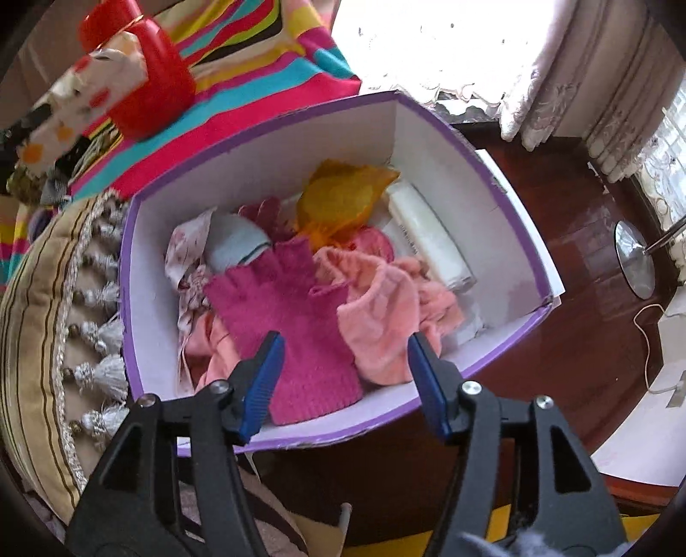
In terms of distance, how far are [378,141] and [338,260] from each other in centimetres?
15.2

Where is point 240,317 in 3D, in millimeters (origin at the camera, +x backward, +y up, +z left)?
(-191, -39, 83)

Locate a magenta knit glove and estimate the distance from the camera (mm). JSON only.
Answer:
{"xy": [296, 326], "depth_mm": 200}

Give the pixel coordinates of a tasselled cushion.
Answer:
(56, 300)

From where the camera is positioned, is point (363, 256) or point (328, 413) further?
point (363, 256)

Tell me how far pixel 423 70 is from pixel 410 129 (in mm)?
761

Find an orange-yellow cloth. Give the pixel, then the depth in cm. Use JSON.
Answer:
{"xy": [343, 193], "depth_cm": 27.4}

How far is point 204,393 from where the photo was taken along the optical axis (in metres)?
0.068

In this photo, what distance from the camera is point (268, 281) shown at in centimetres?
20.9

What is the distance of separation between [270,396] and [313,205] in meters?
0.216

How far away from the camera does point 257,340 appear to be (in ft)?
0.599

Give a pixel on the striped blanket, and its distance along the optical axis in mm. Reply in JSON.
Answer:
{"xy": [275, 56], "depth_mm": 290}

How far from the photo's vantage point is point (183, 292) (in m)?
0.217

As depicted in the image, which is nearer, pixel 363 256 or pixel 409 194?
pixel 363 256

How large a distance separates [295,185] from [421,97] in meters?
0.818

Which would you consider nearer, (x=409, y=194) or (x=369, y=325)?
(x=369, y=325)

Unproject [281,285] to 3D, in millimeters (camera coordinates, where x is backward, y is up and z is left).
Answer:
(-209, -15, 52)

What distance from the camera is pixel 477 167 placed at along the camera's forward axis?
0.595 feet

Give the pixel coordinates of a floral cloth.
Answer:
(86, 99)

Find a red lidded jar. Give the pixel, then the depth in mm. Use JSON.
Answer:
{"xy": [159, 90], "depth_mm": 209}

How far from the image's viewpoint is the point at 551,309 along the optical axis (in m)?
0.133

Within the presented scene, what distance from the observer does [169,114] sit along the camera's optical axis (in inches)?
9.68

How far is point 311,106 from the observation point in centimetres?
21.1
